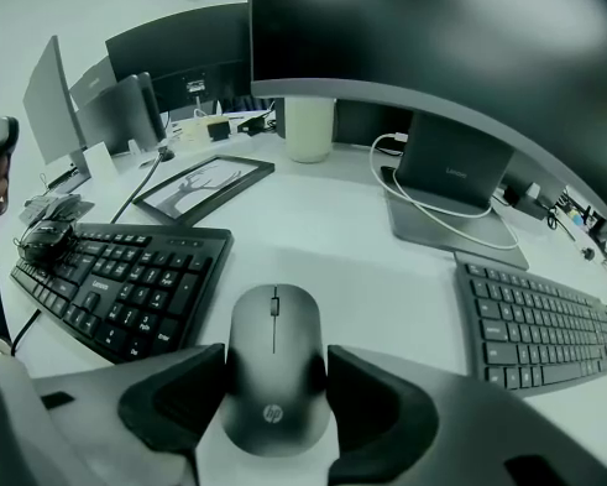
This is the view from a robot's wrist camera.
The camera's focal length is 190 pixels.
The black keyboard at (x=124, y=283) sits 4.5 in from the camera.
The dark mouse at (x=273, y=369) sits 3.1 in from the camera.
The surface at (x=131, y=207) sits 9.0 in from the camera.
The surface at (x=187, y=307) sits 4.4 in from the camera.
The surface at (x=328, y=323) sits 5.2 in from the camera.
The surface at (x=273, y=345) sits 3.3 in from the camera.
